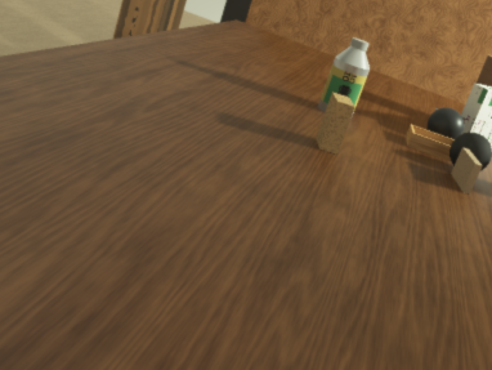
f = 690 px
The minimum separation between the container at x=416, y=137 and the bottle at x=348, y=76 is 4 in.
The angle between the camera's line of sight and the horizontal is 20 deg.
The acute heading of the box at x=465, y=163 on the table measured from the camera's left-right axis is 85 deg.
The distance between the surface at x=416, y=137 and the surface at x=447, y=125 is 4 in.
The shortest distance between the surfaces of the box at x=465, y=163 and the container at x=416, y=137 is 3 in.
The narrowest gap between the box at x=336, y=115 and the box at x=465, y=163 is 8 in.
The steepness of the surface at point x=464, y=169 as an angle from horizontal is 89 deg.
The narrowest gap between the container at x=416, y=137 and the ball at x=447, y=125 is 1 in.
